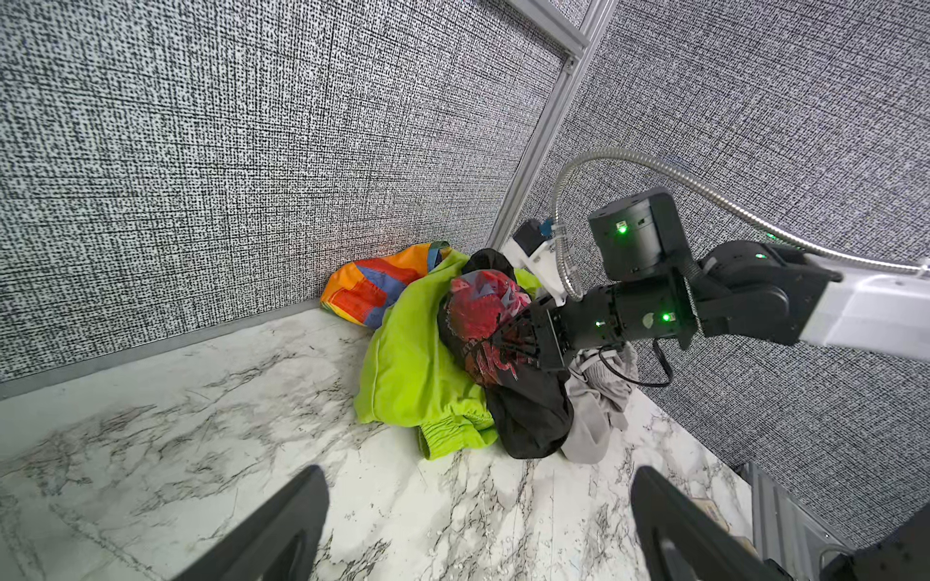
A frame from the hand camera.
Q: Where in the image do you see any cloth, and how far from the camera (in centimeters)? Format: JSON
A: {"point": [483, 311], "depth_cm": 40.8}
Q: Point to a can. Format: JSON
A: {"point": null}
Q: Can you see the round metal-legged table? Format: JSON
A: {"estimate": false}
